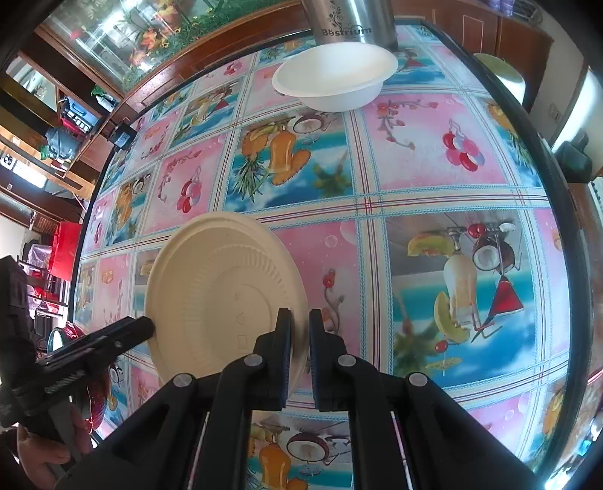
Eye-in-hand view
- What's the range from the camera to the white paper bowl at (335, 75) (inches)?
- 8.6 inches
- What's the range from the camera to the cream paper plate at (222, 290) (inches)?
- 6.8 inches
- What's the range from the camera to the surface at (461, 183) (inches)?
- 5.9 inches
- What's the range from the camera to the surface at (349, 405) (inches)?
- 2.5 inches
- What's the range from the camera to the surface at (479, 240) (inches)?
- 5.3 inches
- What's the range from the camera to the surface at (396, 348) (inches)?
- 5.4 inches
